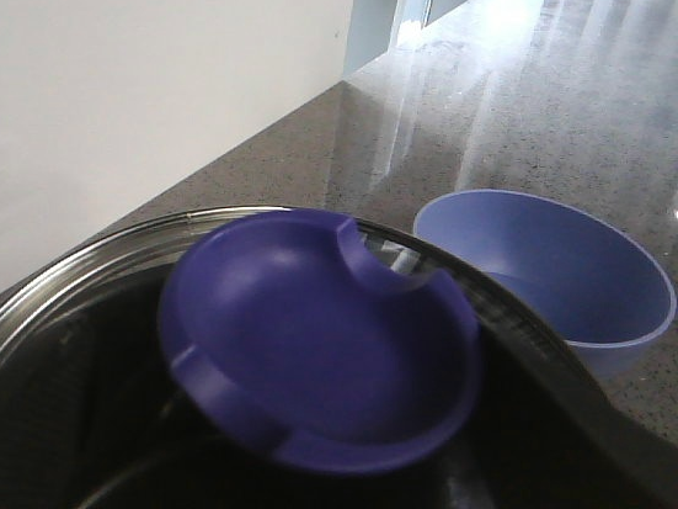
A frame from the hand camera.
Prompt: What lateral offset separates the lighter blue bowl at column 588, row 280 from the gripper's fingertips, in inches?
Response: right: 8.1

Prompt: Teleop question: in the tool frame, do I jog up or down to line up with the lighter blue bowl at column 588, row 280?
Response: down

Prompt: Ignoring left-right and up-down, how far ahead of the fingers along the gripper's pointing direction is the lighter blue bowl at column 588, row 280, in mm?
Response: 259

